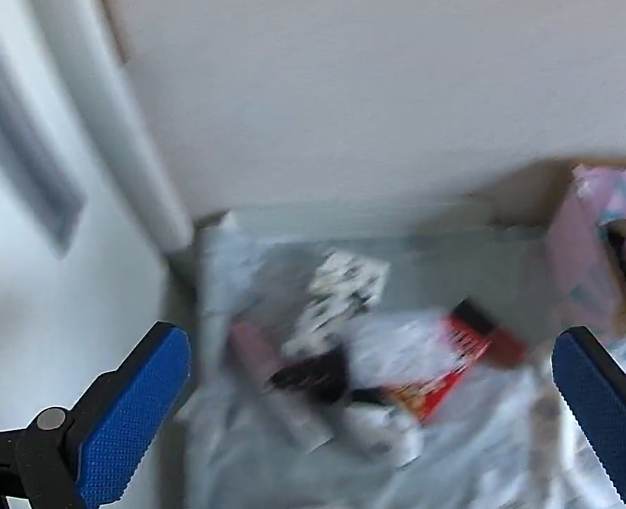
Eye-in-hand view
Work out how far the surface at [290, 281] is from the camera's viewpoint.
(A) 44.9 centimeters
(B) 86.0 centimeters
A
Work out how far the surface at [110, 363] is from the camera's viewpoint.
(A) 68.0 centimeters
(B) 31.7 centimeters
B
Work out how far the surface at [299, 504] is from the camera's viewpoint.
(A) 100.4 centimeters
(B) 33.1 centimeters
(C) 69.3 centimeters
(D) 47.9 centimeters
B
Work out how far the surface at [481, 391] is from the camera's viewpoint.
(A) 18.1 centimeters
(B) 36.6 centimeters
B
Work out how far the surface at [225, 269] is from the camera's viewpoint.
(A) 85.1 centimeters
(B) 43.0 centimeters
(C) 60.5 centimeters
B
Work out how far the surface at [522, 239] is from the camera's viewpoint.
(A) 82.6 centimeters
(B) 44.2 centimeters
B
